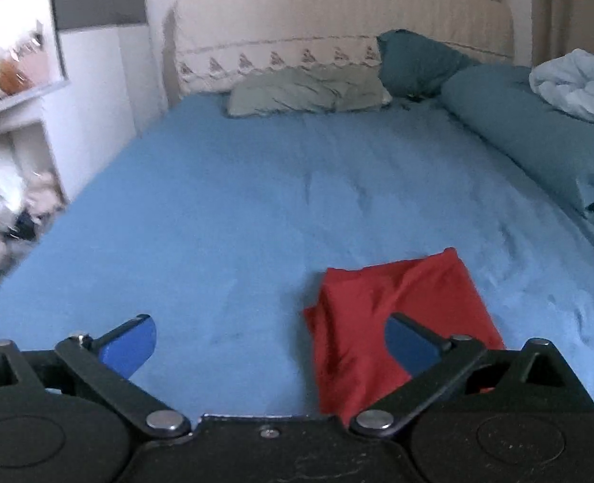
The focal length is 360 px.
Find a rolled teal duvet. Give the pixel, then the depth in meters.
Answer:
[551,144], 0.679 meters

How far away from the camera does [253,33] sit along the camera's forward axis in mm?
1502

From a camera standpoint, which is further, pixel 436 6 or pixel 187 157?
pixel 436 6

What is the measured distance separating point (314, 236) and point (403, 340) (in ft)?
1.567

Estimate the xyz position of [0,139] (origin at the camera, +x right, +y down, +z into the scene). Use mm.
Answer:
(-1051, -365, 894)

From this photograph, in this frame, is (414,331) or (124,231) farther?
(124,231)

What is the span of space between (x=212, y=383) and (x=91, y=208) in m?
0.553

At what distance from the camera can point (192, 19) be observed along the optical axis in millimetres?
1481

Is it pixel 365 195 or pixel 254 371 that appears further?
pixel 365 195

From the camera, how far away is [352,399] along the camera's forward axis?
0.319 meters

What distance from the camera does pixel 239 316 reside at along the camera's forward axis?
0.452m

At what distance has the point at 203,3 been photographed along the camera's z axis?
1.448m

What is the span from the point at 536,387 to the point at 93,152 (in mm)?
1326

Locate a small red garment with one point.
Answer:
[389,311]

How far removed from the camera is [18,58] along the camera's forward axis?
27.89 inches

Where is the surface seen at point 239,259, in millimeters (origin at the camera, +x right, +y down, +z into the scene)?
(-91, 28, 555)

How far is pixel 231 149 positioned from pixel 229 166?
132 mm

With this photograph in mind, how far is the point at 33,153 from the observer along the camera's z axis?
93.7cm

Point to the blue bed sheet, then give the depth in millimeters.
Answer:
[226,201], 727 millimeters

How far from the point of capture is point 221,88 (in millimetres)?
1607
